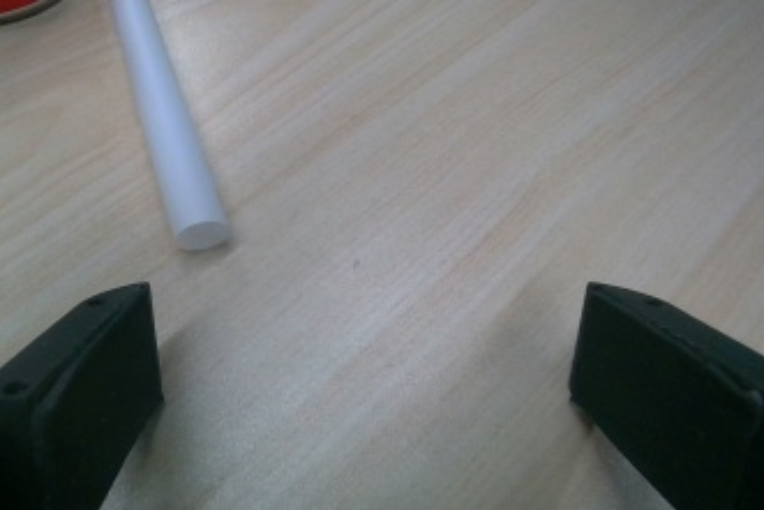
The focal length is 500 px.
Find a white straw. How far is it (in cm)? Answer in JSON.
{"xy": [197, 215], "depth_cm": 11.4}
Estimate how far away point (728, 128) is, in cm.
13.7
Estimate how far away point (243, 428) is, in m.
0.099
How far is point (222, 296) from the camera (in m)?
0.113
